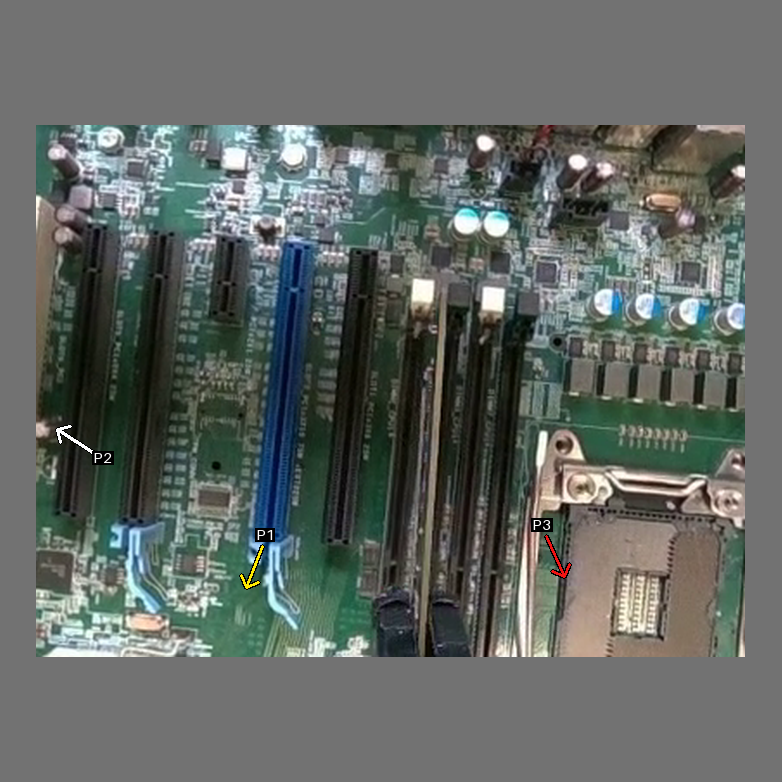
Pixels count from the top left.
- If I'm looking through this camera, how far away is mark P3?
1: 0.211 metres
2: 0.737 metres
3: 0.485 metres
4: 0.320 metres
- 1: 0.211 metres
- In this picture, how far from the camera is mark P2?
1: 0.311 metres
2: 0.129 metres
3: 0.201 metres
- 3: 0.201 metres
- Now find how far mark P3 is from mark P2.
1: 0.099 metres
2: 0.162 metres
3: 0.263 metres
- 2: 0.162 metres
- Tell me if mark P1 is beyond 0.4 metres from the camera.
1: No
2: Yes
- 1: No
